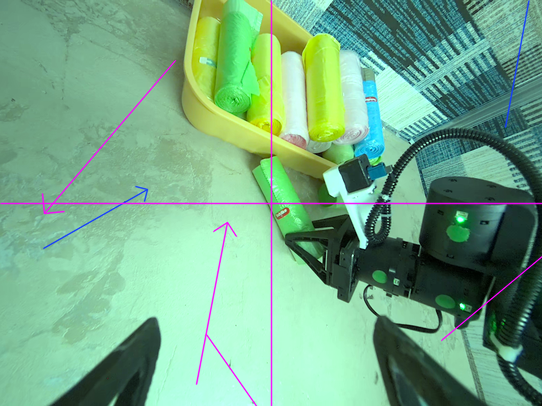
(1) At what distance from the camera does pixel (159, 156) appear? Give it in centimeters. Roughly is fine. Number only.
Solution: 26
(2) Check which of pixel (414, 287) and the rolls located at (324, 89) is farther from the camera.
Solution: rolls located at (324, 89)
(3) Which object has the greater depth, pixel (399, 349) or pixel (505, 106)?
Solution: pixel (505, 106)
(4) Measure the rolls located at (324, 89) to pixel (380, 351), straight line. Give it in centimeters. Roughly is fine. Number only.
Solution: 29
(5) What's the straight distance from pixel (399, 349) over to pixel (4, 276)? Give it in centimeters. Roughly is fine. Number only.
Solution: 27
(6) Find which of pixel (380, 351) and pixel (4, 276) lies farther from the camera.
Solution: pixel (4, 276)
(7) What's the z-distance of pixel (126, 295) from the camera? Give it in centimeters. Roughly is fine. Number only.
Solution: 21
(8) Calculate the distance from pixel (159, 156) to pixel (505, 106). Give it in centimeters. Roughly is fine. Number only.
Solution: 84
